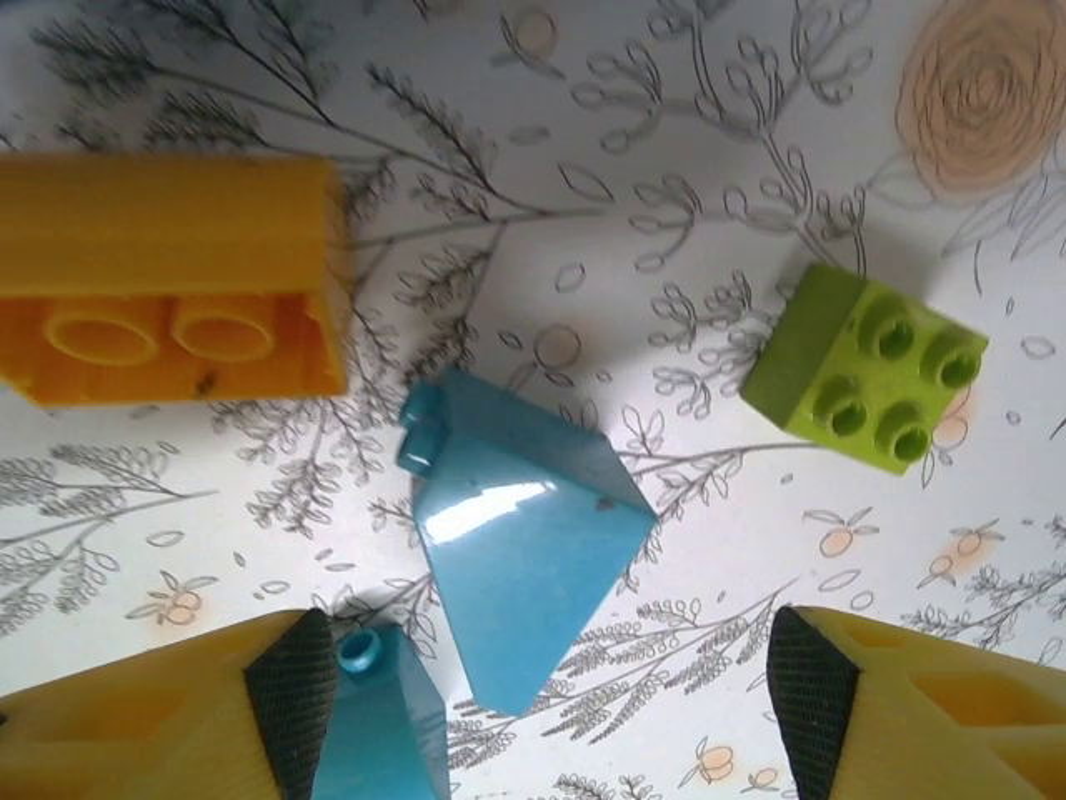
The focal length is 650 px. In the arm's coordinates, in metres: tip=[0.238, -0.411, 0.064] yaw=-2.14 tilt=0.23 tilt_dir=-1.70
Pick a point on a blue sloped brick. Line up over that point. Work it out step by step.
Blue sloped brick: at (525, 575)
Where the gripper would land: (531, 577)
Error right in the image: about -0.001 m
Error up in the image: about -0.001 m
Image right, in the arm's axes = (cos(yaw), sin(yaw)) = (cos(-2.14), sin(-2.14)) = (-0.539, -0.842)
Image up, in the arm's axes = (-sin(yaw), cos(yaw)) = (0.842, -0.539)
Move = error right * image right + error up * image up = -0.001 * (-0.539, -0.842) + (-0.001) * (0.842, -0.539) = (0.000, 0.001) m
Target = tip + move = (0.238, -0.411) + (0.000, 0.001) = (0.238, -0.410) m
Distance to move = sqrt(0.000^2 + 0.001^2) = 0.001 m
Already lined up (within 0.02 m)? 0.001 < 0.02, so yes
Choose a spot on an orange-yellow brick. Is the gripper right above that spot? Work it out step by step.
Orange-yellow brick: at (167, 275)
Where the gripper would land: (531, 577)
Error right in the image: about -0.044 m
Error up in the image: about 0.052 m
Image right, in the arm's axes = (cos(yaw), sin(yaw)) = (cos(-2.14), sin(-2.14)) = (-0.539, -0.842)
Image up, in the arm's axes = (-sin(yaw), cos(yaw)) = (0.842, -0.539)
Move = error right * image right + error up * image up = -0.044 * (-0.539, -0.842) + 0.052 * (0.842, -0.539) = (0.068, 0.009) m
Target = tip + move = (0.238, -0.411) + (0.068, 0.009) = (0.306, -0.402) m
Distance to move = sqrt(0.068^2 + 0.009^2) = 0.069 m
Lined up (within 0.02 m)? 0.069 >= 0.02, so no
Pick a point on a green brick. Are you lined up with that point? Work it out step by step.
Green brick: at (863, 370)
Where the gripper would land: (531, 577)
Error right in the image: about 0.066 m
Error up in the image: about 0.027 m
Image right, in the arm's axes = (cos(yaw), sin(yaw)) = (cos(-2.14), sin(-2.14)) = (-0.539, -0.842)
Image up, in the arm's axes = (-sin(yaw), cos(yaw)) = (0.842, -0.539)
Move = error right * image right + error up * image up = 0.066 * (-0.539, -0.842) + 0.027 * (0.842, -0.539) = (-0.013, -0.070) m
Target = tip + move = (0.238, -0.411) + (-0.013, -0.070) = (0.225, -0.481) m
Distance to move = sqrt((-0.013)^2 + (-0.070)^2) = 0.071 m
Lined up (within 0.02 m)? 0.071 >= 0.02, so no
